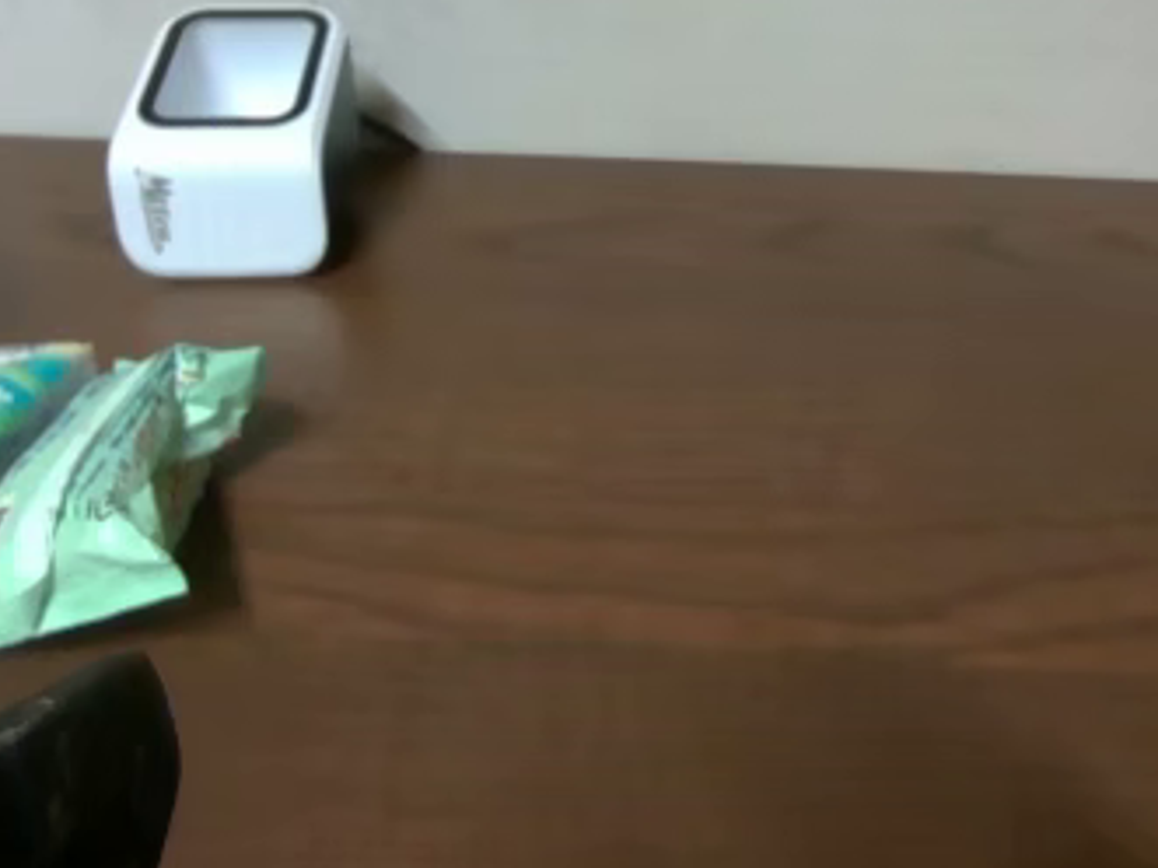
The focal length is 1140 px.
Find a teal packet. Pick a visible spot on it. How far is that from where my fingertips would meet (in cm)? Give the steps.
Where the fingertips would meet: pixel (728, 751), depth ≈ 9.5 cm
Teal packet: pixel (61, 554), depth ≈ 29.8 cm
Forward = object depth - fingertip depth = 29.8 - 9.5 = 20.3 cm
Right of the fingertips ≈ -17.7 cm
Down from the fingertips ≈ 2.3 cm
Straight-line distance = sqrt(forward^2 + right^2 + down^2) = sqrt(20.3^2 + (-17.7)^2 + 2.3^2) = 27.0 cm
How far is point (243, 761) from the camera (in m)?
0.28
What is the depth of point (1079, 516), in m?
0.37
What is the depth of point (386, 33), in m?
0.59
